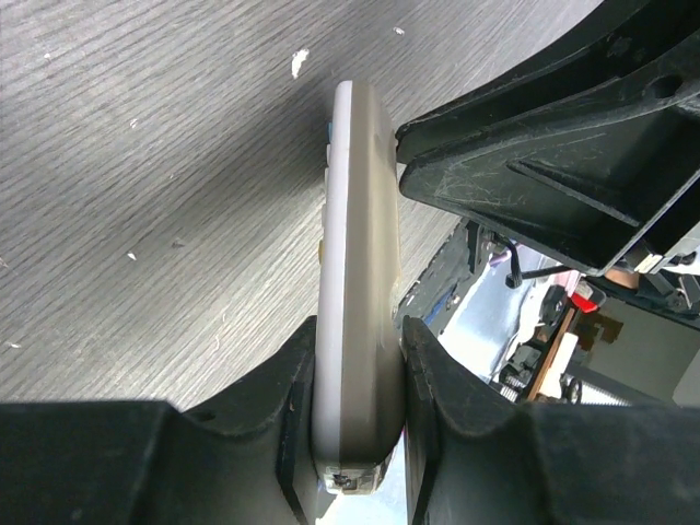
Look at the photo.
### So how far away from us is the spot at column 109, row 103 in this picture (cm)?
11 centimetres.

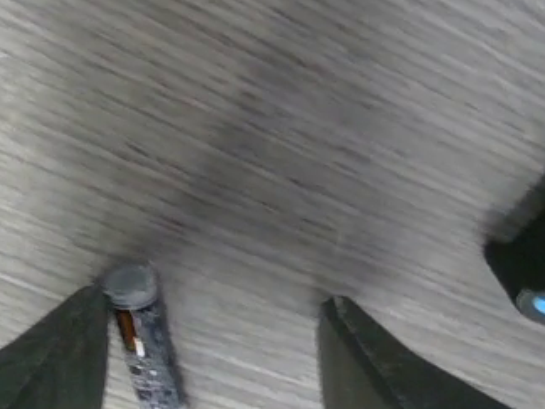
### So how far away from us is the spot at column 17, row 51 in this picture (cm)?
12 centimetres.

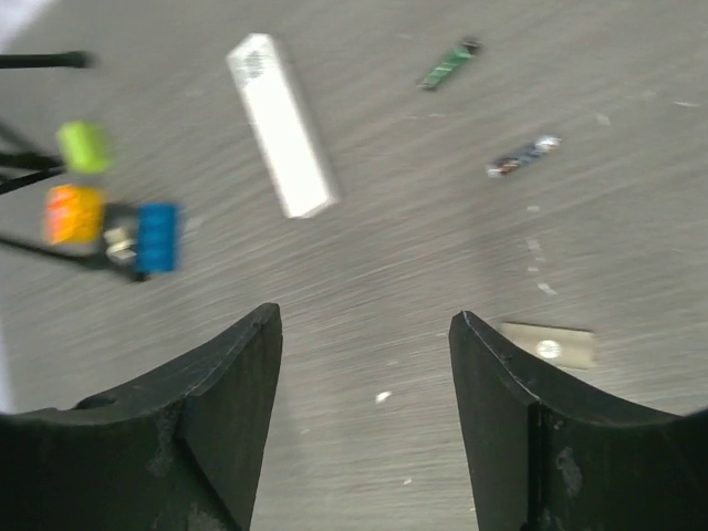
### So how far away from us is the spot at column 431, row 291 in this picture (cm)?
33 centimetres.

